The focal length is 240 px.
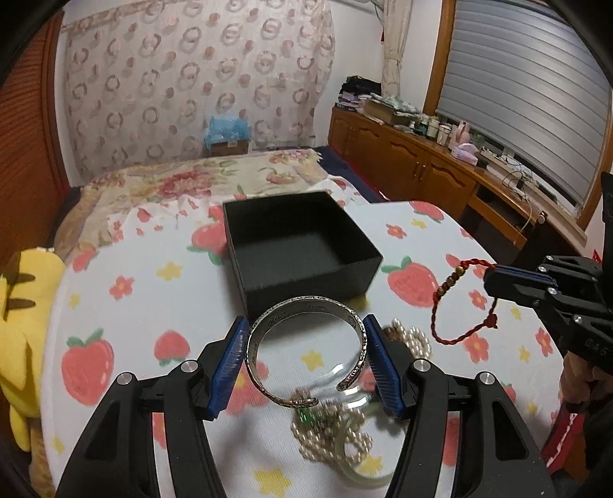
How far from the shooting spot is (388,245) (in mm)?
320

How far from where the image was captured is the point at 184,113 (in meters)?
1.420

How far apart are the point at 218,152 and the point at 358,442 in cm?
187.4

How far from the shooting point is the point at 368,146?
1685mm

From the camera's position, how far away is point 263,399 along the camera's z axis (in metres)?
0.161

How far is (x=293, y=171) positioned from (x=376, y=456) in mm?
1192

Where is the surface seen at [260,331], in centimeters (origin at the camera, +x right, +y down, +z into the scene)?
(-2.5, 3.9, 12.3)

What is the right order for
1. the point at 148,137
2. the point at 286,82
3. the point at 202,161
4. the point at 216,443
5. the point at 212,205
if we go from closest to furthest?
the point at 216,443 → the point at 212,205 → the point at 202,161 → the point at 148,137 → the point at 286,82

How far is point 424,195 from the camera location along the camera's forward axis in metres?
1.342

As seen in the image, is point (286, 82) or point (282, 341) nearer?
point (282, 341)

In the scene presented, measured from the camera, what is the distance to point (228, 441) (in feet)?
0.428

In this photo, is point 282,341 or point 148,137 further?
point 148,137

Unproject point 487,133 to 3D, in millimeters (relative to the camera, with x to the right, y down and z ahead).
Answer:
(1299, -909, 1118)

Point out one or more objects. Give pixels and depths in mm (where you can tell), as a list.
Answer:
- floral quilt (199, 180): 981 mm
- yellow plush toy (19, 337)
- red braided cord bracelet (460, 307)
- open black box (299, 245): 293 mm
- silver cuff bangle (307, 349)

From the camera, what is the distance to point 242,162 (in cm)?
115.5

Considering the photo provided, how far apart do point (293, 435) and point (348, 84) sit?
7.802 ft

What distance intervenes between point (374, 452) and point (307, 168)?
123.6 centimetres

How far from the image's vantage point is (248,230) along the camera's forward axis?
10.82 inches
